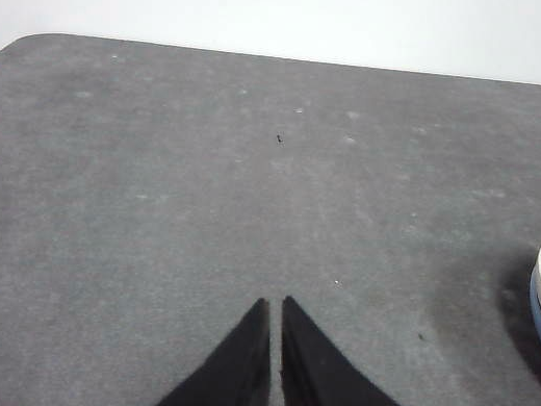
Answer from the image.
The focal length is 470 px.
Of the point at column 449, row 232 and the point at column 79, row 255, nearest the camera position is the point at column 79, row 255.
distance from the point at column 79, row 255 to the point at column 43, row 376 is roughly 3in
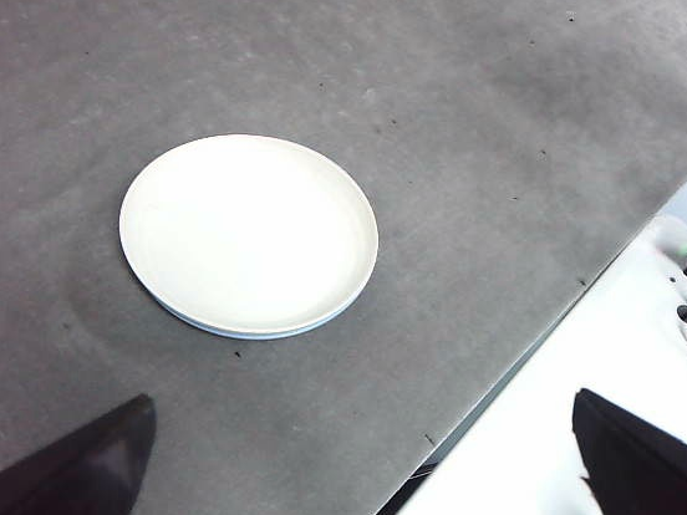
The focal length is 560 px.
Of the point at column 544, row 90 and the point at column 0, row 393, nearest the camera position is the point at column 0, row 393.
distance from the point at column 544, row 90 to the point at column 443, row 304 is roughly 13in
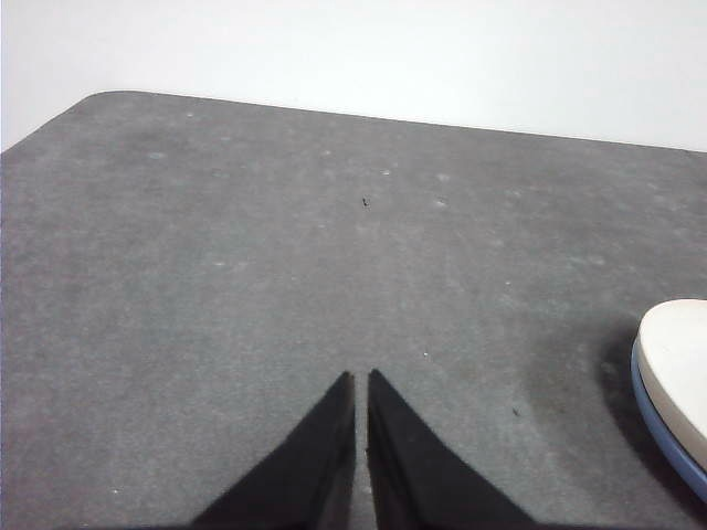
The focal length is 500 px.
Of the point at column 519, row 256 and the point at column 268, row 19, nearest the camera position is the point at column 519, row 256.
distance from the point at column 377, row 113 to the point at column 668, row 170 is roughly 16in
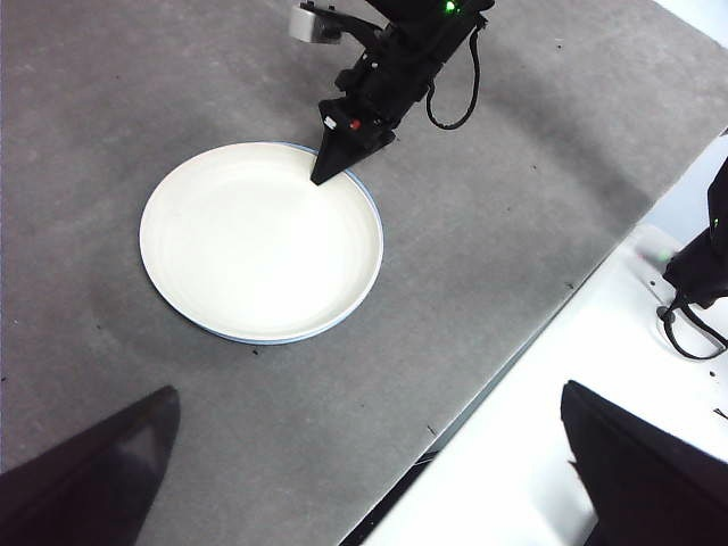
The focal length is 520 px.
Of the point at column 297, row 60 and the point at column 160, row 499, nearest the camera position is the point at column 160, row 499.
distance from the point at column 297, row 60 to the point at column 519, row 366 is roughly 17in
